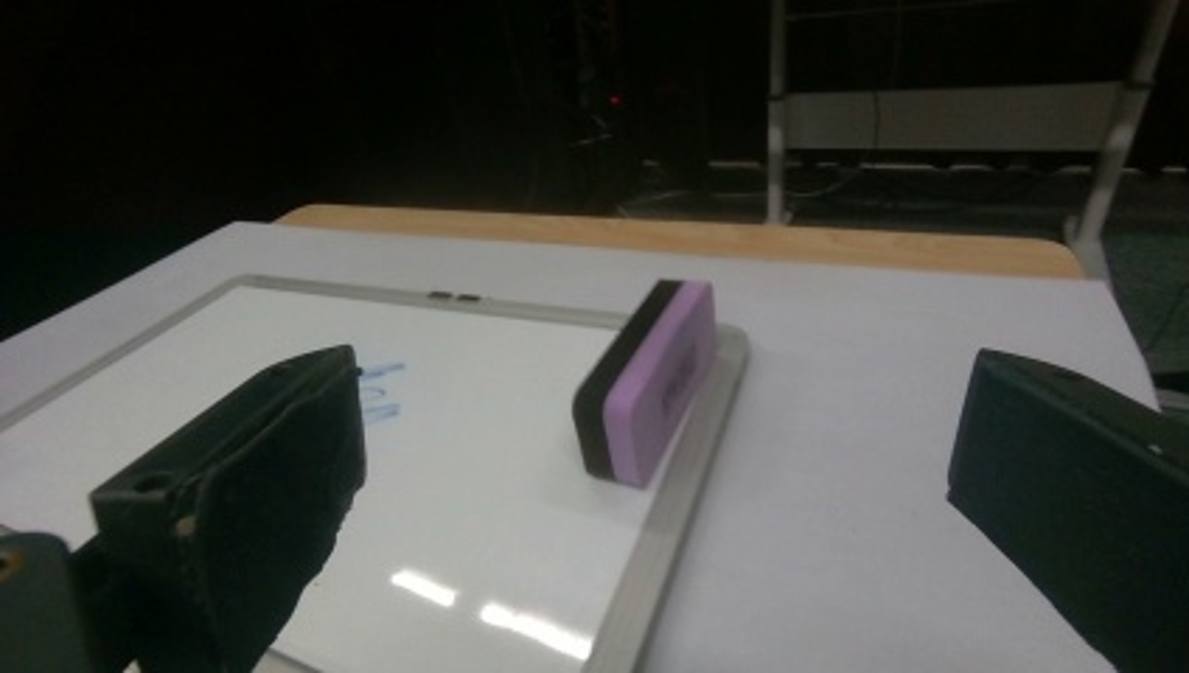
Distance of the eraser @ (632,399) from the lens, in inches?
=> That's 9.9 in.
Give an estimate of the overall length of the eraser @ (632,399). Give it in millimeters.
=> 109 mm.
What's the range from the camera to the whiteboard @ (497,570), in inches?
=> About 10.0 in.
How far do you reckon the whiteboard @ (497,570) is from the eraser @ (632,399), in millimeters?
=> Close to 91 mm.
